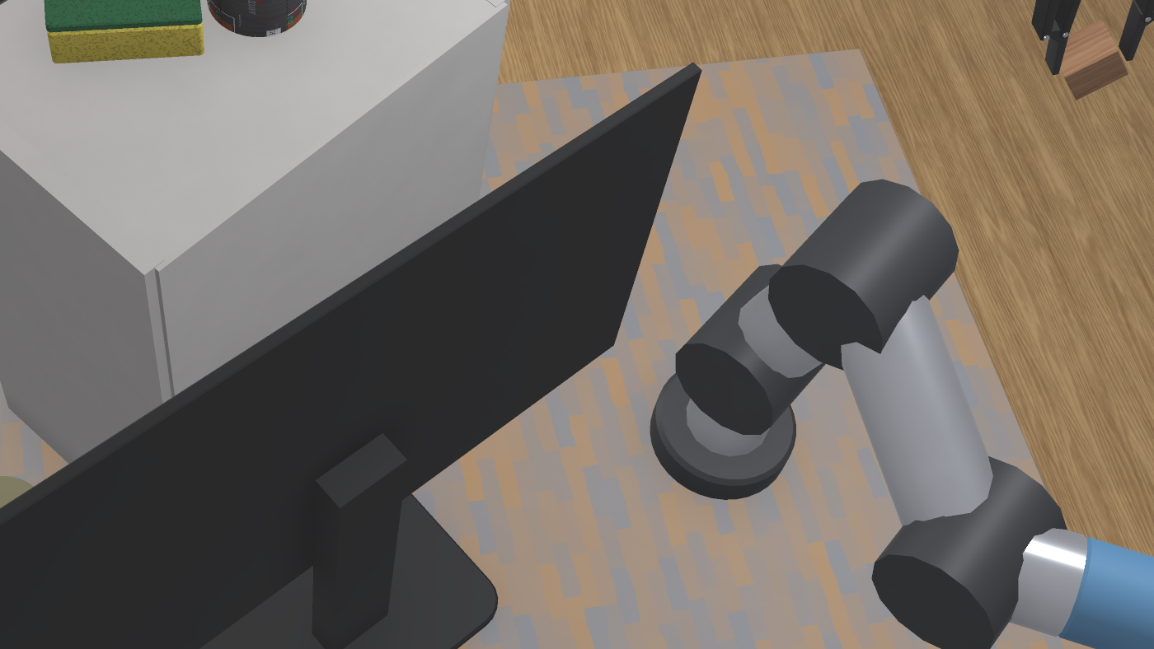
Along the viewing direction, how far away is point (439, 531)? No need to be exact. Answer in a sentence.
The distance from the camera to point (439, 531) is 4 feet.
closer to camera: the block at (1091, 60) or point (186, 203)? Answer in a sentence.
Of the block at (1091, 60) and point (186, 203), nearest the camera position is point (186, 203).
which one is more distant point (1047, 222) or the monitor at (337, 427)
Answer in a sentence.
Ranking point (1047, 222) and the monitor at (337, 427) by depth, the farther comes out as point (1047, 222).
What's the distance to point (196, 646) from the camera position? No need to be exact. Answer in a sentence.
Measured from the camera, point (196, 646) is 4 feet away.
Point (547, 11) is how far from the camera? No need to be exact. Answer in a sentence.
The distance between the lens and point (547, 11) is 9 feet.
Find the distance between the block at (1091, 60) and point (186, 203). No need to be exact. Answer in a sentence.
From the block at (1091, 60) to point (186, 203) it is 2 feet.
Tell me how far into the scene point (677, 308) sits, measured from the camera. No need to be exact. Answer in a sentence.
The distance from the camera to point (677, 308) is 5 feet.
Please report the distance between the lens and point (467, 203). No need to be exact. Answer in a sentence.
Looking through the camera, point (467, 203) is about 4 feet away.
